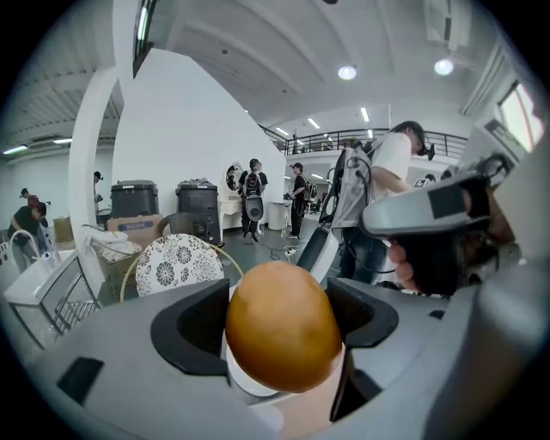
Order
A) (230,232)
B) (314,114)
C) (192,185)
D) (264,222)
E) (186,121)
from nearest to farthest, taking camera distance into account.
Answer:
(192,185) → (186,121) → (230,232) → (264,222) → (314,114)

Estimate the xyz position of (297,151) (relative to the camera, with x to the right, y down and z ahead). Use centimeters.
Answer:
(102.9, -337.4, 605.3)

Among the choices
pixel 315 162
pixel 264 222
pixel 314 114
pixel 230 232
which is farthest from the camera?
pixel 314 114

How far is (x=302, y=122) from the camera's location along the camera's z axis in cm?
640.5

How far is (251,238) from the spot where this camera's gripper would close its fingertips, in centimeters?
257.7

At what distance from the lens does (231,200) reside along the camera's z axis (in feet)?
7.837

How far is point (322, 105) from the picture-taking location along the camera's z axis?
470.7 centimetres

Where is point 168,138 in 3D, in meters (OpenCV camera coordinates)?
(-1.757, -1.300, 1.541)

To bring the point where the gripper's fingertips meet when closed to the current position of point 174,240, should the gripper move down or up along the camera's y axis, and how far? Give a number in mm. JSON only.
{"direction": "down", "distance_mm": 43}

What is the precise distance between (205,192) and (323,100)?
652.4 centimetres

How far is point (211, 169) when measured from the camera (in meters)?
2.257

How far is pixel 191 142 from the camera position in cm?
183.3

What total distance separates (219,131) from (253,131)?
87.8 centimetres

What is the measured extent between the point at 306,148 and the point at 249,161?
4011 millimetres

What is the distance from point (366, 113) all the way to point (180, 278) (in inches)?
323.85

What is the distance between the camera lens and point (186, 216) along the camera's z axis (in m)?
1.345

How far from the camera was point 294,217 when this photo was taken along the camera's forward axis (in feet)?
9.694

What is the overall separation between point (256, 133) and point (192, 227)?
2.631m

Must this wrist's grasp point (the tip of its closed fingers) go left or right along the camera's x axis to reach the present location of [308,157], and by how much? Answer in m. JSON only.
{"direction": "right", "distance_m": 1.287}

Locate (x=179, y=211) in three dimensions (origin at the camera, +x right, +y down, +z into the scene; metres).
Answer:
(-1.322, -0.094, 1.510)

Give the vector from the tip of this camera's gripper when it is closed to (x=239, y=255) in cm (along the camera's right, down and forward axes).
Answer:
(-58.6, 51.1, 178.6)

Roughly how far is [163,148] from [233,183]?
1519 mm

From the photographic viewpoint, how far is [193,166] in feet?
6.511

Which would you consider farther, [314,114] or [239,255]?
[314,114]

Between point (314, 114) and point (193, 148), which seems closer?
point (193, 148)

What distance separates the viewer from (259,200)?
235.2cm
